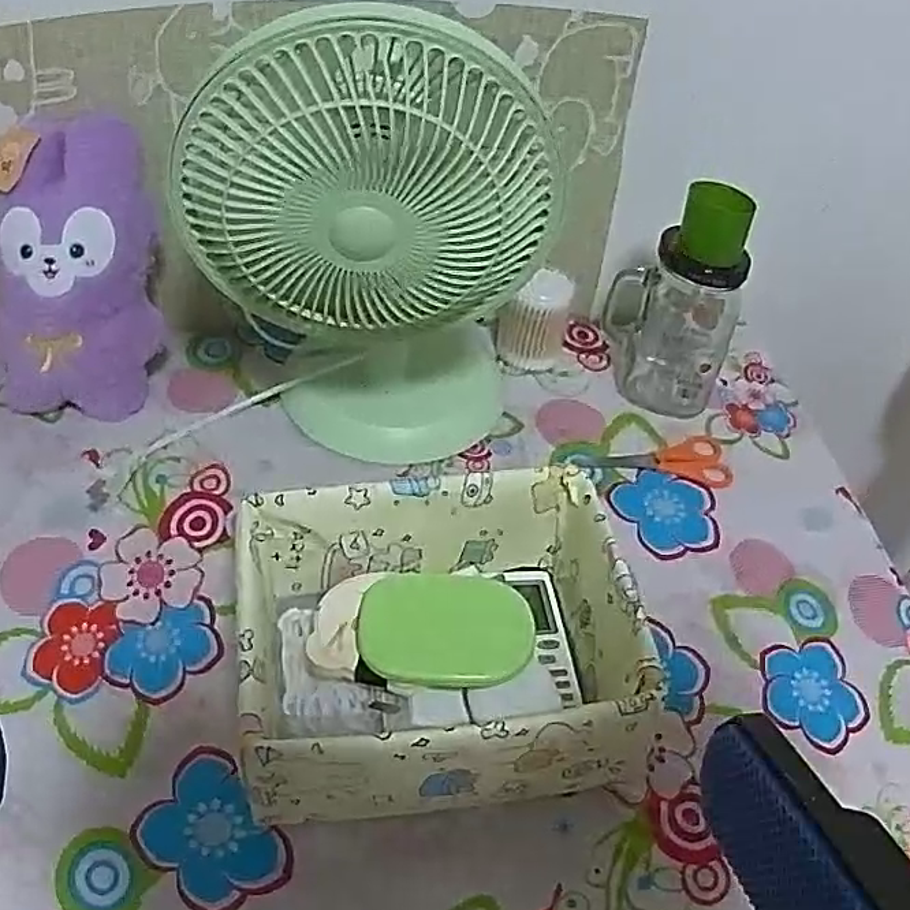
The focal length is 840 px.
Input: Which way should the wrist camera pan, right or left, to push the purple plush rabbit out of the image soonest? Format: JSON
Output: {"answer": "right"}
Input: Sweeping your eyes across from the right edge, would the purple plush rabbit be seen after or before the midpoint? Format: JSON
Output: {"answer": "after"}
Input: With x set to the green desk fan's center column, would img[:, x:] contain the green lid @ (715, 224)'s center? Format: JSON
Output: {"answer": "yes"}
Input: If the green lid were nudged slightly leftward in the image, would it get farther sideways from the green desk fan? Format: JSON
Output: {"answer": "no"}
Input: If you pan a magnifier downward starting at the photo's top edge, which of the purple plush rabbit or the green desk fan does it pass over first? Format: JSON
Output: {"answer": "the green desk fan"}
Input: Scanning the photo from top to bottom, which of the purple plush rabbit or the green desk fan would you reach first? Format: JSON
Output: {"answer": "the green desk fan"}
